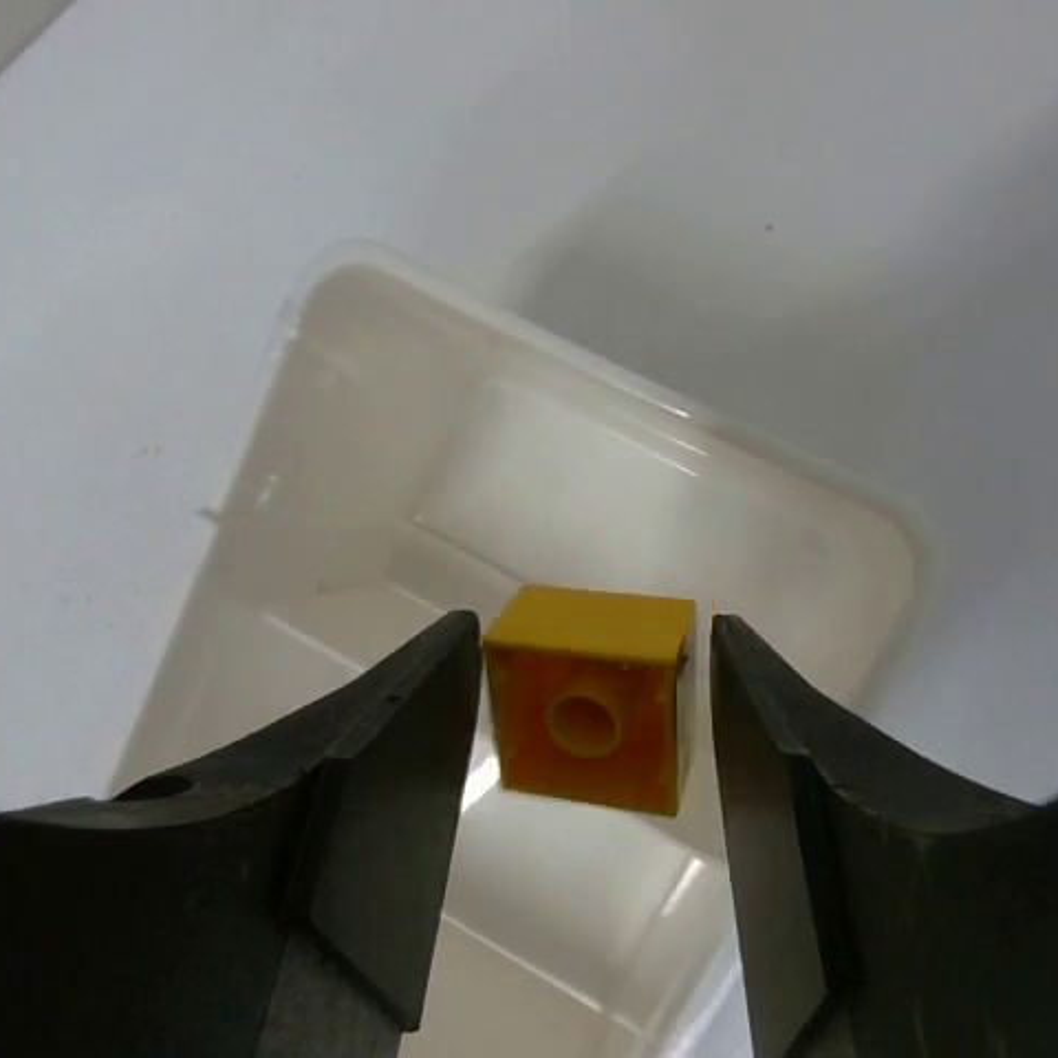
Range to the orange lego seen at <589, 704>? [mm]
about 131 mm
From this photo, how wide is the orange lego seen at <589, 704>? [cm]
about 3.0 cm
